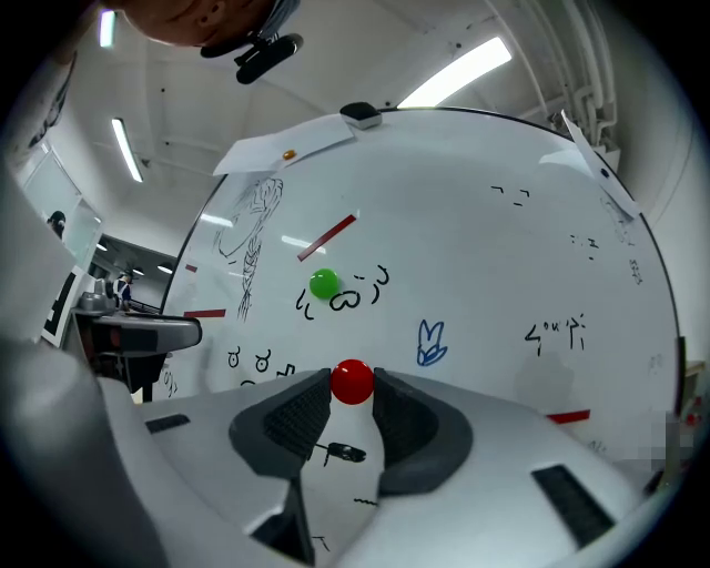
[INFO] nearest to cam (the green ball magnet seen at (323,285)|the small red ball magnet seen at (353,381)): the small red ball magnet
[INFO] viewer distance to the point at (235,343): 16.6 cm
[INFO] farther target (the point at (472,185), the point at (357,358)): the point at (472,185)
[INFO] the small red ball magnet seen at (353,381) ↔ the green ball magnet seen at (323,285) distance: 8.6 cm
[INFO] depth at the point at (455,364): 11.3 cm
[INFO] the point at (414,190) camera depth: 18.0 cm
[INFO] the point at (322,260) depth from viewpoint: 17.5 cm
